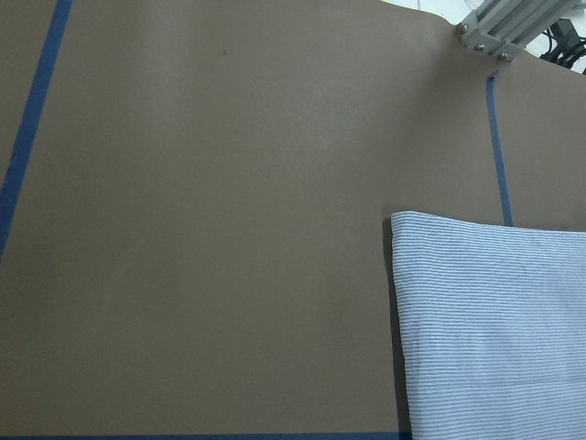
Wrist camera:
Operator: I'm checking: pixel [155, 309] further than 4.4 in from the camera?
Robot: yes
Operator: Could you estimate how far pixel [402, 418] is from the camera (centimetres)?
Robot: 29.8 cm
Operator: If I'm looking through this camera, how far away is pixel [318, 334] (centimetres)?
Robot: 29.5 cm
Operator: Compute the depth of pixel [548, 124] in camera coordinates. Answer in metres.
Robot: 0.460 m
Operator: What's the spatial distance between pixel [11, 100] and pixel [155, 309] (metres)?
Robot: 0.163 m
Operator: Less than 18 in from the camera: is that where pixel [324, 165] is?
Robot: yes
